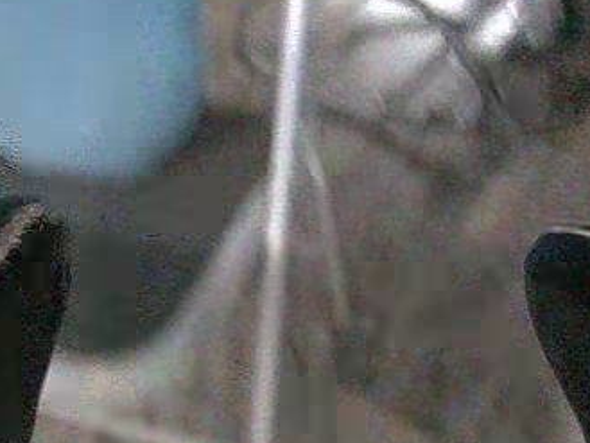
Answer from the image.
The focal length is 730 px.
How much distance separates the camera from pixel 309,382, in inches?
About 38.6in.
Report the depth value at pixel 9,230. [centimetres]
Roughly 8.2cm from the viewpoint.
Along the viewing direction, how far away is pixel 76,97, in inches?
Looks like 24.6in.
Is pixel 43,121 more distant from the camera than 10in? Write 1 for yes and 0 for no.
1
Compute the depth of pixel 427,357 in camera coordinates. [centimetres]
99.5cm.
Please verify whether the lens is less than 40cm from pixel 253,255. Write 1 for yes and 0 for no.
0
